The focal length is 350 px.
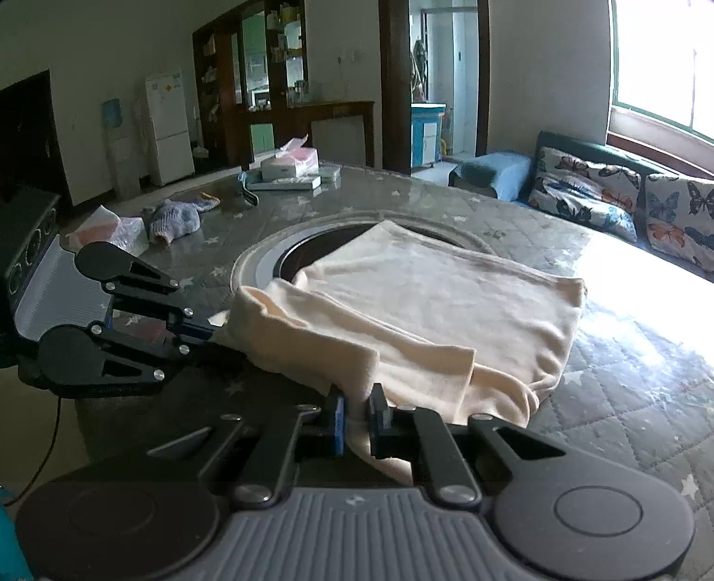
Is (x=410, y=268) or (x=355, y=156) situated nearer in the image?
(x=410, y=268)

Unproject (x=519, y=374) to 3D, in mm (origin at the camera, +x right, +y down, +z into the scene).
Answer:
(123, 62, 235)

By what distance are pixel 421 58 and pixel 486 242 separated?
408.0cm

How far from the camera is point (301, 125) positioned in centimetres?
275.2

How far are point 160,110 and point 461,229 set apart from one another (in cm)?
451.4

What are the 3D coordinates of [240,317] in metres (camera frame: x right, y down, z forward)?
(-0.069, 0.016, 0.196)

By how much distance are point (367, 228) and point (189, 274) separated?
0.253m

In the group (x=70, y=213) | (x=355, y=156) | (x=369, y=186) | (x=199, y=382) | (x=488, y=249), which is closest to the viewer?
(x=199, y=382)

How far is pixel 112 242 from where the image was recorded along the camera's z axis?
0.400 metres

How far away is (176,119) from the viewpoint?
3.650m

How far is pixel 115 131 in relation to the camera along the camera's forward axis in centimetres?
334.6

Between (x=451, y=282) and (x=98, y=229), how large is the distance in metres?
0.481

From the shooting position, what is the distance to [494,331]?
0.283 meters

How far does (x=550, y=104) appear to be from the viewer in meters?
1.650

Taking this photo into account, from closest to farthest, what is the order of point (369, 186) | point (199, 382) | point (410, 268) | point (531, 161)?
1. point (199, 382)
2. point (410, 268)
3. point (369, 186)
4. point (531, 161)

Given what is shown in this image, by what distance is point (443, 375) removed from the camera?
0.206 meters

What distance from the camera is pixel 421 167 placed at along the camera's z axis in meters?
3.684

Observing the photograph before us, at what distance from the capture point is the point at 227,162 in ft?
13.661

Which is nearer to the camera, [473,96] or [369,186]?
[369,186]

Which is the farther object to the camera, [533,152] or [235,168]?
[235,168]

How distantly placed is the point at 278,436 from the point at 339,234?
416mm

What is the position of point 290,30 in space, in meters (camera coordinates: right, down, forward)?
(-0.643, -2.581, 2.642)

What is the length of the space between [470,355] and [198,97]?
17.439 ft
